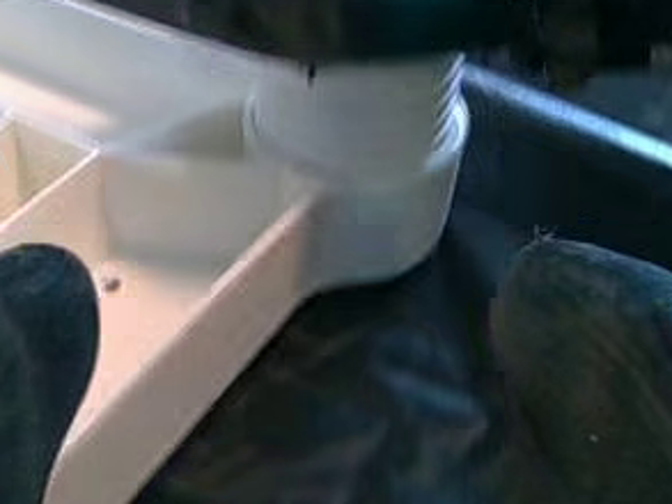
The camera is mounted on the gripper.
Work out how far point (590, 452) is from the camera's viewpoint. Answer in a sentence.
From the lens, point (590, 452) is about 8.4 centimeters away.
Work out how far point (427, 65) is from the camera's viewpoint. Answer in a sentence.
From the lens, point (427, 65) is about 20.3 centimeters away.
Work out how far point (379, 434) is from the camera's viewpoint. Answer in a sentence.
From the lens, point (379, 434) is about 20.3 centimeters away.
Work out how far point (370, 342) is from the camera's viewpoint. Answer in a sentence.
From the lens, point (370, 342) is about 22.0 centimeters away.
Work out how far point (565, 202) is from the camera's viewpoint. Answer in a sentence.
From the lens, point (565, 202) is about 25.2 centimeters away.
Work out how far point (258, 445) is from the camera's viewpoint. Answer in a sentence.
From the lens, point (258, 445) is about 20.0 centimeters away.
Give me the depth of point (173, 177). Answer in a sentence.
The camera is separated from point (173, 177) by 22.2 centimeters.
